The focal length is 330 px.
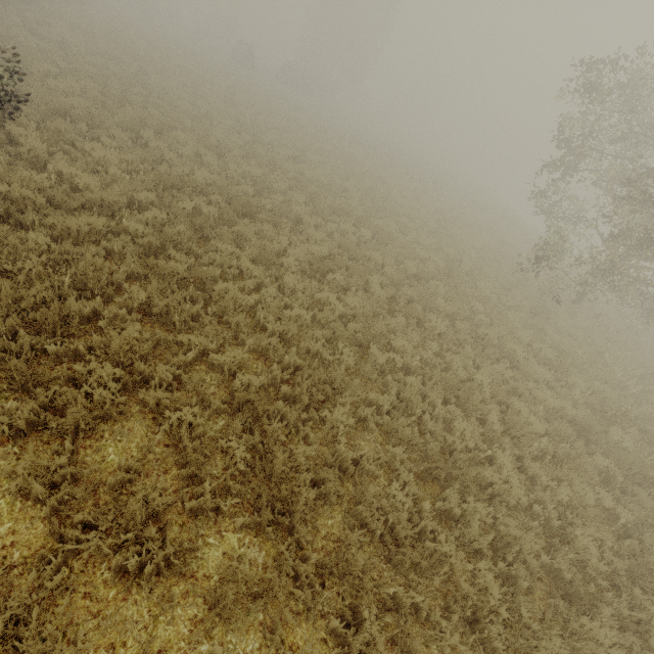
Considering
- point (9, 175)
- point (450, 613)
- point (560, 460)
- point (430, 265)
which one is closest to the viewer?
point (450, 613)

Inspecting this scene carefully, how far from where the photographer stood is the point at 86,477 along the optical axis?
12.1 ft

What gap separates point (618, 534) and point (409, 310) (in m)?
6.38

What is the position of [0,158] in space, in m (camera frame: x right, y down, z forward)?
(-7.43, -3.83, 7.44)

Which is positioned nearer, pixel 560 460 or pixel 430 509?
pixel 430 509

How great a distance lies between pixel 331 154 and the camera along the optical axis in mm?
21188

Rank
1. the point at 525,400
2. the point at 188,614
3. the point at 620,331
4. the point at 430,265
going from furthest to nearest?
1. the point at 620,331
2. the point at 430,265
3. the point at 525,400
4. the point at 188,614

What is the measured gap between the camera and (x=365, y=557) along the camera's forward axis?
3734mm

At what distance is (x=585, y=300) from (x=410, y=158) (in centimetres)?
2587

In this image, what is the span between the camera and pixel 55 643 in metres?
2.86

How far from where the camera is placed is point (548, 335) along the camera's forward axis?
39.9 feet

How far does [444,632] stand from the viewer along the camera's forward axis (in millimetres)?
3941

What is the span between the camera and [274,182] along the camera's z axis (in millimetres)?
13180

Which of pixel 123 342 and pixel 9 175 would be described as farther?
pixel 9 175

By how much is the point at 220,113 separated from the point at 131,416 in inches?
747

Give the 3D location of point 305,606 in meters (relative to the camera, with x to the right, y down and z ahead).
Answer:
(-0.25, 3.18, 3.72)

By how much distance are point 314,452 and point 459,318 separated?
24.1 ft

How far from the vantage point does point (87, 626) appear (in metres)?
3.00

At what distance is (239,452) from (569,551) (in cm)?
559

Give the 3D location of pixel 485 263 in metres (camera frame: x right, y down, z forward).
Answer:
(7.30, -2.93, 15.02)

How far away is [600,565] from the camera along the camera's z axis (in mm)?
5074

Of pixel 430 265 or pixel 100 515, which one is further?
pixel 430 265
